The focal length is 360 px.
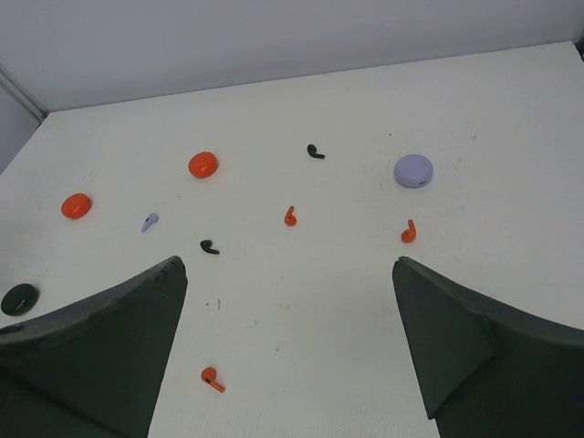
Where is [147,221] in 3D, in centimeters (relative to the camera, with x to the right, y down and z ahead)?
(-22.9, -0.1, 55.4)

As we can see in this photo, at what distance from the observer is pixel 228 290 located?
0.452m

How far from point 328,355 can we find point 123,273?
321mm

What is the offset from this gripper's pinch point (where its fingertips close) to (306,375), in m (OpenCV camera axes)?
(0.015, 0.144, 0.221)

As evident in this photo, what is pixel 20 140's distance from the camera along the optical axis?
88.7 cm

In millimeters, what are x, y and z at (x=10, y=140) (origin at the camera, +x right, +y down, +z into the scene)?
(-695, -200, 863)

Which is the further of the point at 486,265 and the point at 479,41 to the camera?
the point at 479,41

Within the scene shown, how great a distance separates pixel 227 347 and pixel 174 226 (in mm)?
217

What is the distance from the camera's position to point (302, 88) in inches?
26.17

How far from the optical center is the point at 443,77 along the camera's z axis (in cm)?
58.5

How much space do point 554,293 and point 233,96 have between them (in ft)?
2.011

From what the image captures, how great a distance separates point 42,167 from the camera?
736 millimetres

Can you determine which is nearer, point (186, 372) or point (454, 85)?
point (186, 372)

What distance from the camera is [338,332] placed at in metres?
0.387

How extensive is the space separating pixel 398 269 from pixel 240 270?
34.3 centimetres

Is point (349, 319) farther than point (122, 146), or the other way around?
point (122, 146)

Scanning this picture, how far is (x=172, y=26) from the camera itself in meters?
0.668

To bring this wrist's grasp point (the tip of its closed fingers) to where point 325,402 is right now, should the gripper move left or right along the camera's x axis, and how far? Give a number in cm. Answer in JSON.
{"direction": "right", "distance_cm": 3.3}

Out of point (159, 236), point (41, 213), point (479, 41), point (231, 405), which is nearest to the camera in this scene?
point (231, 405)

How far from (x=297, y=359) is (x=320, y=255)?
12.9 cm

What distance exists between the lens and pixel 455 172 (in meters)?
0.470

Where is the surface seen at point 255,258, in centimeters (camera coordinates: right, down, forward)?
(-5.1, 4.9, 47.1)

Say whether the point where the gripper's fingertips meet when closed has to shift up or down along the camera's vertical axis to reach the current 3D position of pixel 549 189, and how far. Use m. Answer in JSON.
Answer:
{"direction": "up", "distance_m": 0.056}

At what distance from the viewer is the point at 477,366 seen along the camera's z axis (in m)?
0.083

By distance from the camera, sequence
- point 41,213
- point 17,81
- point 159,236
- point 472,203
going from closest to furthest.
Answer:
point 472,203
point 159,236
point 41,213
point 17,81

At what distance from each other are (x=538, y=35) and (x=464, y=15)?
12.8cm

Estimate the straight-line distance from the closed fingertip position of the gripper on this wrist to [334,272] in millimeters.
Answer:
289
